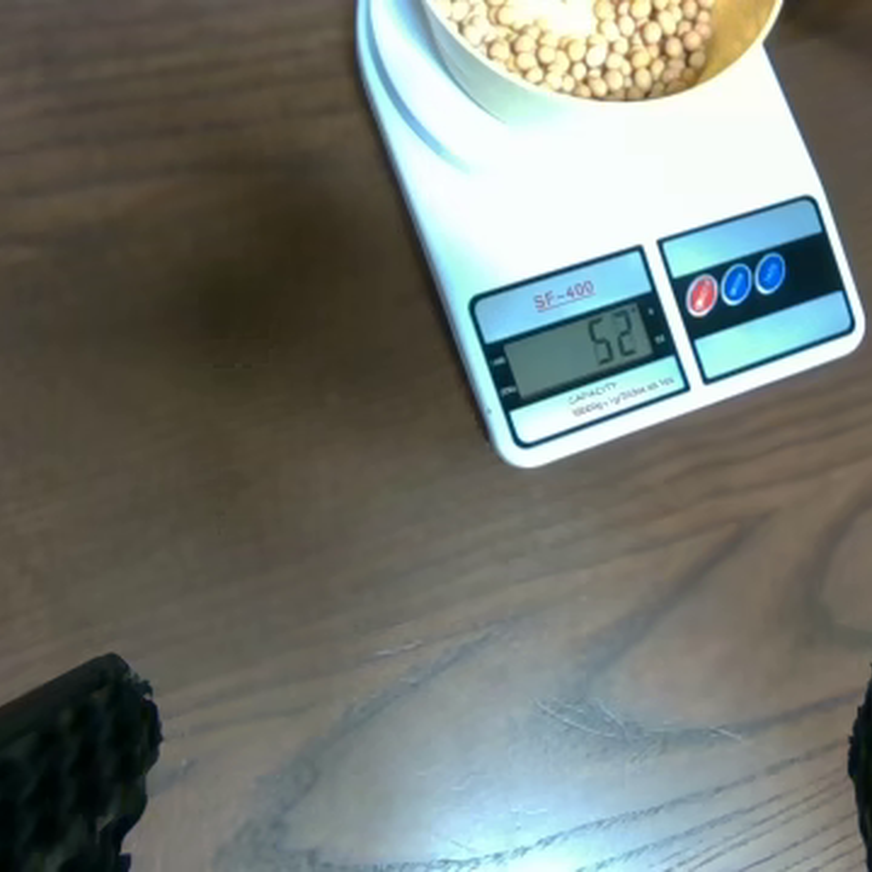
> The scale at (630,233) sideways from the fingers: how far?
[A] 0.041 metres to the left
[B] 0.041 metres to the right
B
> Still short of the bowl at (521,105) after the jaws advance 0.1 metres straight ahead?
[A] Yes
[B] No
A
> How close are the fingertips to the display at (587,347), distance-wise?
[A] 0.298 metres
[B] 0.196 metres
B
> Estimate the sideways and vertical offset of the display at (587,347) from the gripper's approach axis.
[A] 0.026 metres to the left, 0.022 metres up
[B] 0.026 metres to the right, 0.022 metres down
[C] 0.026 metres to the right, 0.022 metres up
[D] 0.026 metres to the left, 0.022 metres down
B
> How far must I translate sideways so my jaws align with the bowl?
0.002 metres to the right
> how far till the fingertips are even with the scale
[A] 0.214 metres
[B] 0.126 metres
A
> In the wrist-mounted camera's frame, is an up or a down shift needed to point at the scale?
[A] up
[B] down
A
